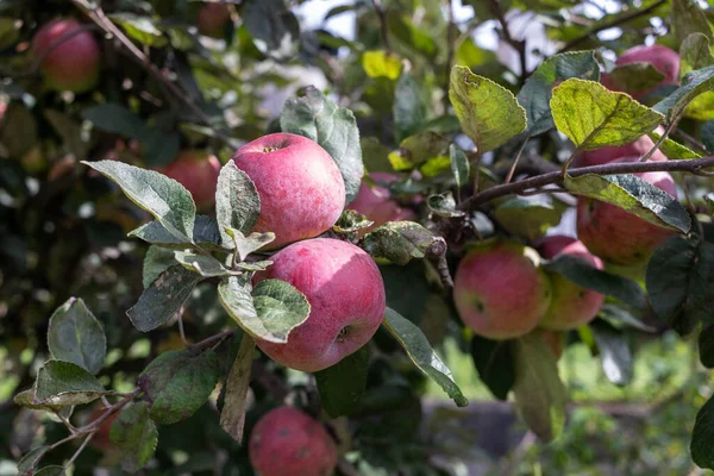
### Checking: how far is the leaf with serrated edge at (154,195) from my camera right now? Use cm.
Around 55.1 cm.

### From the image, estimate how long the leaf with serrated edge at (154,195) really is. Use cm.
About 6.6 cm.

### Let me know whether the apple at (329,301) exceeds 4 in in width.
no

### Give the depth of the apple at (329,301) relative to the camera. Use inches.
Roughly 21.9 in.

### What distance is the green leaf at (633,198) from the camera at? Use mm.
It's about 568 mm away.

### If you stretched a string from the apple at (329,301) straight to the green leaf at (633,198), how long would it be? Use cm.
Straight line: 17.4 cm.

